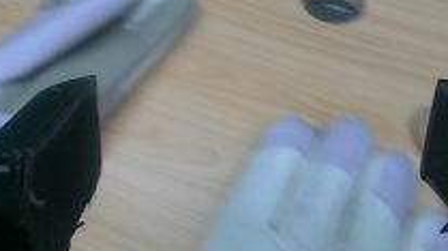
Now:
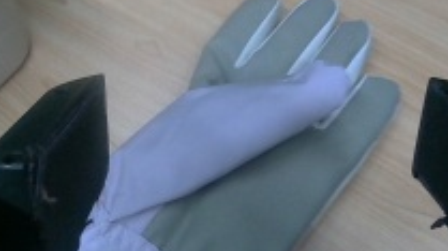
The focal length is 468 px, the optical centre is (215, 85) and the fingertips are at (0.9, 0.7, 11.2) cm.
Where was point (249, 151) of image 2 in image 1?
[66, 41]
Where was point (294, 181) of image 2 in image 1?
[106, 60]
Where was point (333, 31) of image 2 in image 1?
out of view
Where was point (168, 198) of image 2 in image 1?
[6, 77]
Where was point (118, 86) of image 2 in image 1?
out of view
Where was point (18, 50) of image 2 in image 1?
out of view
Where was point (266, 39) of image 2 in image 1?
out of view
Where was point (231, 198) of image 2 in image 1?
[58, 76]
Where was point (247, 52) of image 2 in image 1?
out of view
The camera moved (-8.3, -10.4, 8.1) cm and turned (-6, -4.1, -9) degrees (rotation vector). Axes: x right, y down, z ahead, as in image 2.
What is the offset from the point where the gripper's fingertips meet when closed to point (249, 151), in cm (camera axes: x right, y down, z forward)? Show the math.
Match in image 1: (66, 41)
Lens distortion: small
Corrected for the turn = (66, 41) rotated by (6, 4.1, 9) degrees = (112, -28)
Shift in y = -28 − 151 = -179 px
Pixels from centre = -28 − 85 = -113 px
Depth = (focal length × move down − pixels from centre × move ahead) / shift = (468 × (-10.4) − (-113) × 8.1) / (-179) = (-4867.2 − (-915.3)) / (-179) = -3951.9 / (-179) = 22.1 cm
Right of the camera = (x − centre x) × depth / focal length = (249 − 215) × 22.1 / 468 = 1.6 cm
Down from the camera = (y − centre y) × depth / focal length = (151 − 85) × 22.1 / 468 = 3.1 cm
From the fingertips = (right, down, depth) − fingertips = (1.6, 3.1, 22.1) − (0.9, 0.7, 11.2) = (0.7, 2.4, 10.9) cm
If I closed now, would that point be between the fingertips? no
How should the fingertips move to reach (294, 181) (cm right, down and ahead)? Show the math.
Match in image 1: (106, 60)
Lens distortion: small
Corrected for the turn = (106, 60) rotated by (6, 4.1, 9) degrees = (149, -3)
Shift in y = -3 − 181 = -184 px
Pixels from centre = -3 − 85 = -88 px
Depth = (focal length × move down − pixels from centre × move ahead) / shift = (468 × (-10.4) − (-88) × 8.1) / (-184) = (-4867.2 − (-712.8)) / (-184) = -4154.4 / (-184) = 22.6 cm
Right of the camera = (x − centre x) × depth / focal length = (294 − 215) × 22.6 / 468 = 3.8 cm
Down from the camera = (y − centre y) × depth / focal length = (181 − 85) × 22.6 / 468 = 4.6 cm
From the fingertips = (right, down, depth) − fingertips = (3.8, 4.6, 22.6) − (0.9, 0.7, 11.2) = (2.9, 3.9, 11.4) cm
If I closed now, would that point be between the fingertips? no
